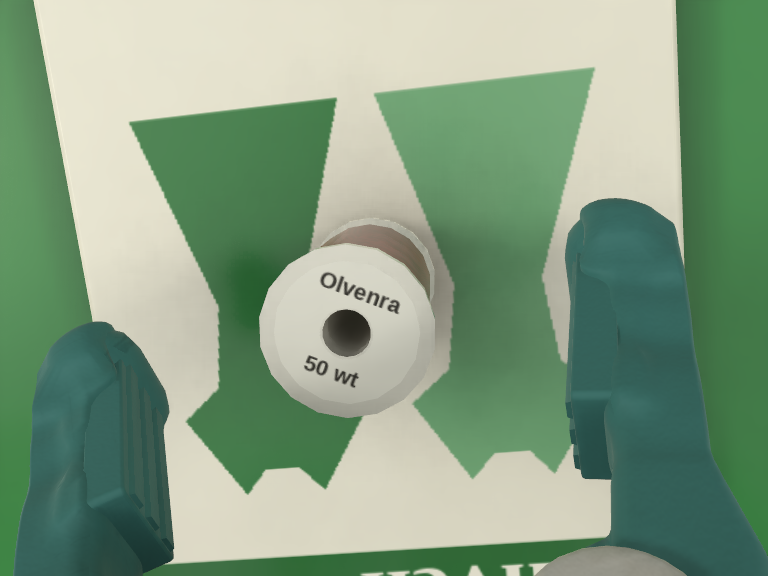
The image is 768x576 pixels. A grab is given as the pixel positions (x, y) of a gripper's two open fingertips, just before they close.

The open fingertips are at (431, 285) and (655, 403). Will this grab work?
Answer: No

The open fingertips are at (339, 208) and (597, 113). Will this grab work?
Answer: No

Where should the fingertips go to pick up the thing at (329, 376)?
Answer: [[248, 240], [477, 351]]

